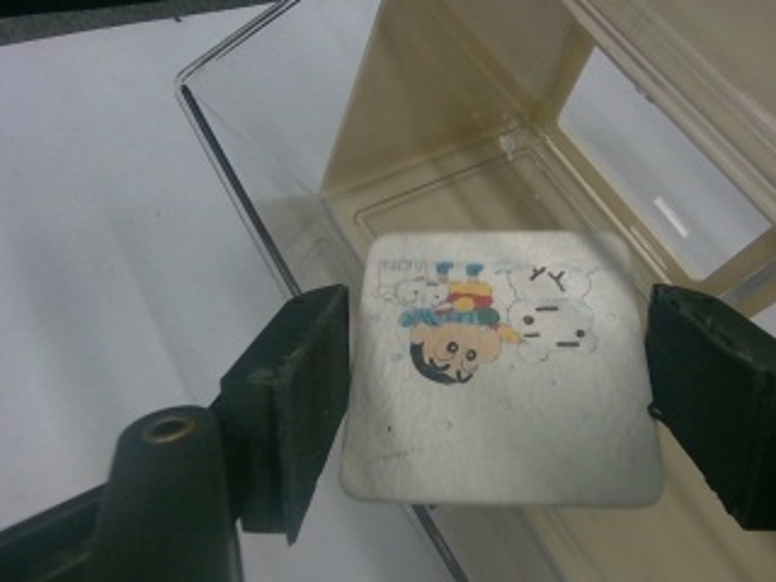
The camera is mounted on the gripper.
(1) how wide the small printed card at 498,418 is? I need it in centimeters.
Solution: 4.8 centimeters
